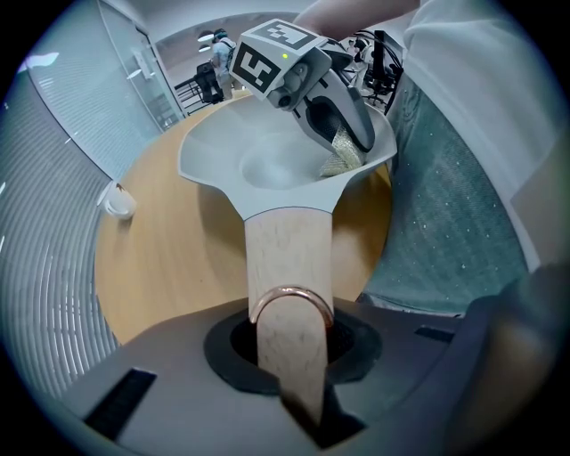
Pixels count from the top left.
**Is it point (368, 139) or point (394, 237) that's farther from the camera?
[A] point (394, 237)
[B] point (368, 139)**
A

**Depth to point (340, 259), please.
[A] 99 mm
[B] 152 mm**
B

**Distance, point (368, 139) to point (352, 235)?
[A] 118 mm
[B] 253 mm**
A

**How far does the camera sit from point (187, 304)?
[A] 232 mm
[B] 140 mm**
B

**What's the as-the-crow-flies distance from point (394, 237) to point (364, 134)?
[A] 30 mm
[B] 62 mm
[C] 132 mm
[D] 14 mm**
C

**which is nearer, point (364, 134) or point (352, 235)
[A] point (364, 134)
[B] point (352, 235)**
A

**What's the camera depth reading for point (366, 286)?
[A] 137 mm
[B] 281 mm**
A

